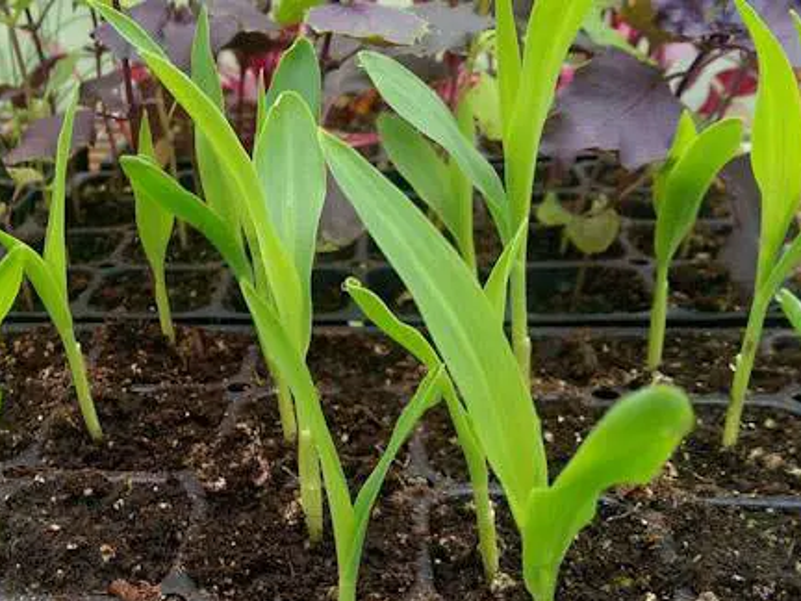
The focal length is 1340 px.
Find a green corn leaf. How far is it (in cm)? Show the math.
Location: (451, 319)
Endpoints: (329, 134), (544, 483)
Apparent size = √((544 − 329)² + (483 − 134)²) = 410 px
Real size ≈ 6.7 cm
Depth = focal length × real size / apparent size = 1340 × 6.7 / 410 = 21.9 cm
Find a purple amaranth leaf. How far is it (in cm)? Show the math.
Location: (614, 112)
Endpoints: (547, 123), (681, 102)
Apparent size = √((681 − 547)² + (123 − 102)²) = 136 px
Real size ≈ 3.6 cm
Depth = focal length × real size / apparent size = 1340 × 3.6 / 136 = 35.5 cm
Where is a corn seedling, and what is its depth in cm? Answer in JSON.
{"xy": [510, 399], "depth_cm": 21.7}
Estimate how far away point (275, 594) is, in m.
0.284
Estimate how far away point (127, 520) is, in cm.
31.4
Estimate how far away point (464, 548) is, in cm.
29.3
